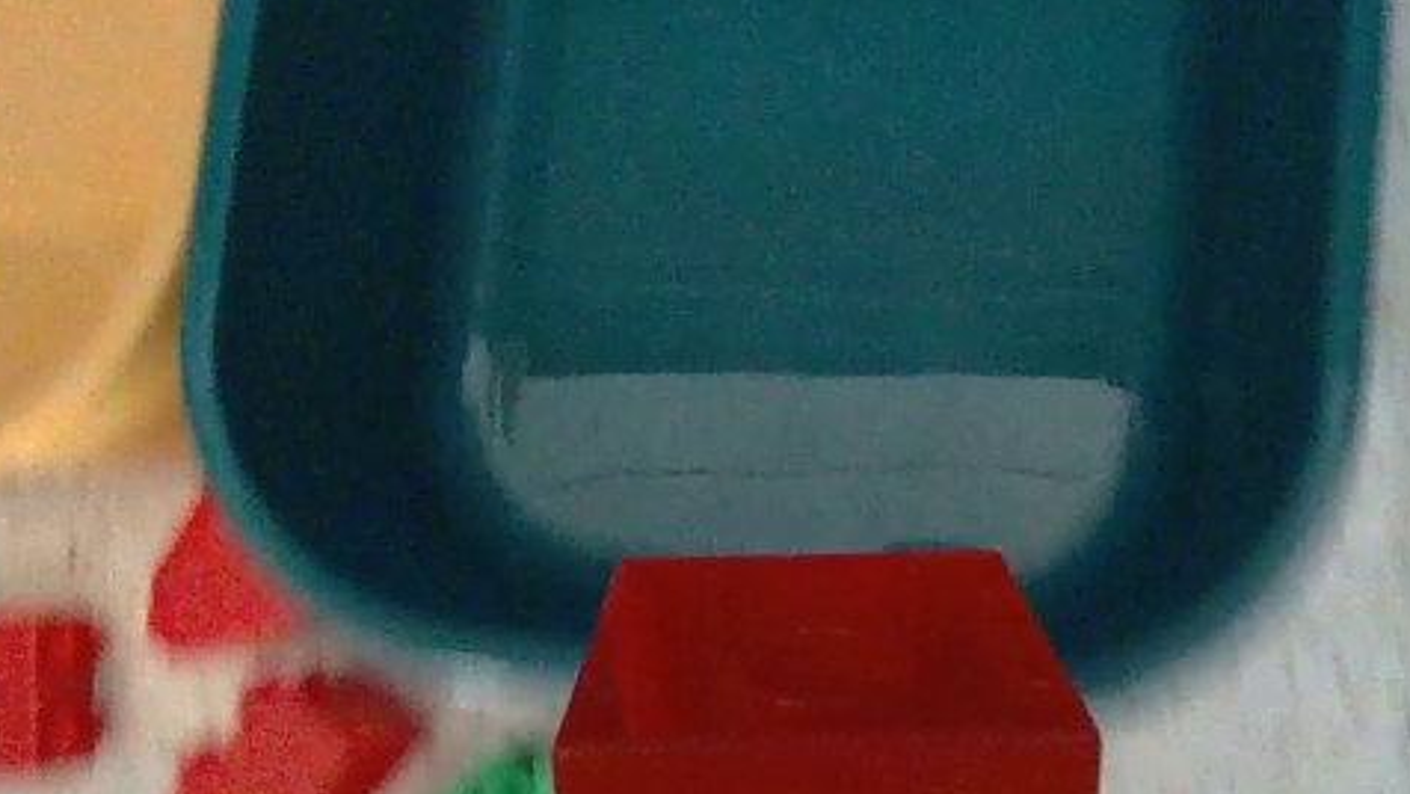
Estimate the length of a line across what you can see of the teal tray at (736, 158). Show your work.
Actual size ≈ 16.4 cm
Opposite edges: (202, 175), (1371, 228)
Size in pixels = √((1371 - 202)² + (228 - 175)²) = 1170 px
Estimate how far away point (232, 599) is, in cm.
19.6
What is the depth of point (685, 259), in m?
0.23
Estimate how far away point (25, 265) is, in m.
0.24
